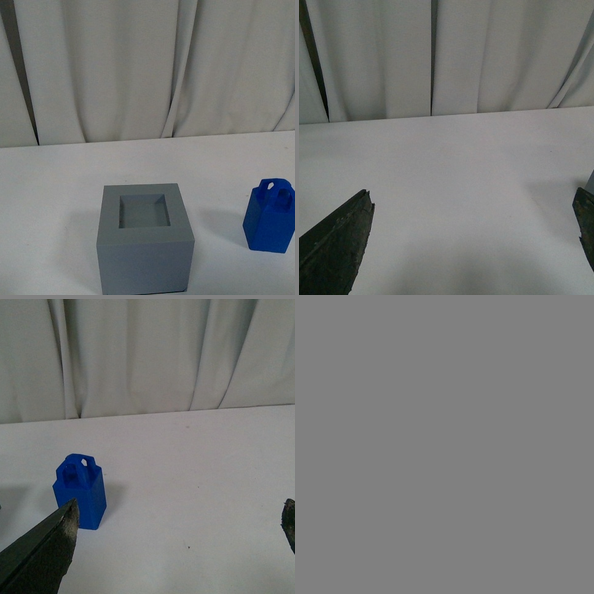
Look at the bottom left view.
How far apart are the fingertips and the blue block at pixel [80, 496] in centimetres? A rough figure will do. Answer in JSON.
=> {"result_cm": 21}
